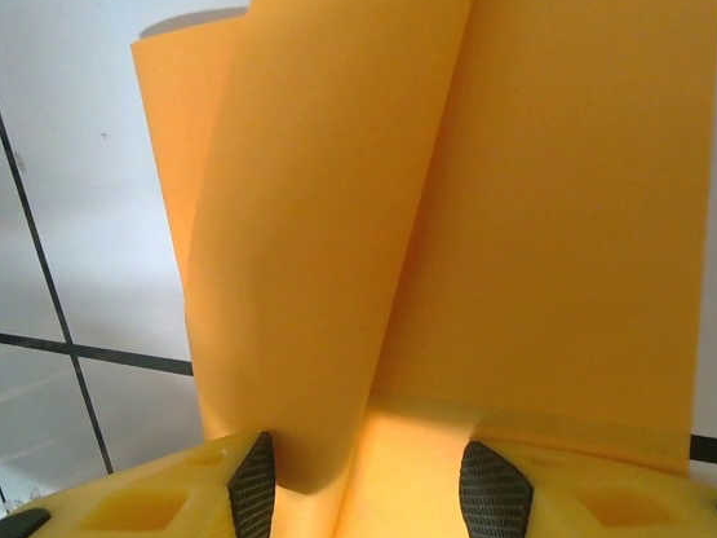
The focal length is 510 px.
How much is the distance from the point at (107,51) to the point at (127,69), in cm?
0.6 cm.
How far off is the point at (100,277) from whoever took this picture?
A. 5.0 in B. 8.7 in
A
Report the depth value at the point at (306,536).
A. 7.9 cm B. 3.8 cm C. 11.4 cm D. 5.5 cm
C
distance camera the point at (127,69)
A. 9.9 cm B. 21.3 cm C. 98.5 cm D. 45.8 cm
A
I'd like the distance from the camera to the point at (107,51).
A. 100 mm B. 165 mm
A
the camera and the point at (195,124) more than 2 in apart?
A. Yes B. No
A
